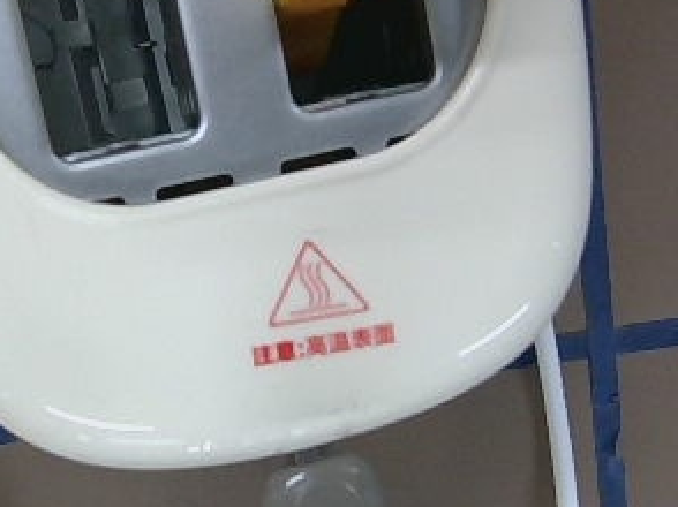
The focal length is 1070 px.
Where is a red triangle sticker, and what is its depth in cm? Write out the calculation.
Position in the image: (317, 291)
Edge pixels: (307, 242), (320, 320)
Apparent span = √((320 - 307)² + (320 - 242)²) = 79 px
Actual span ≈ 1.4 cm
Depth = focal length × actual span / apparent span = 1070 × 1.4 / 79 = 19.0 cm
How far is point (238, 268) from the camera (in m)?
0.184
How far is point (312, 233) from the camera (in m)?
0.184
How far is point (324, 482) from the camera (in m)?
0.209
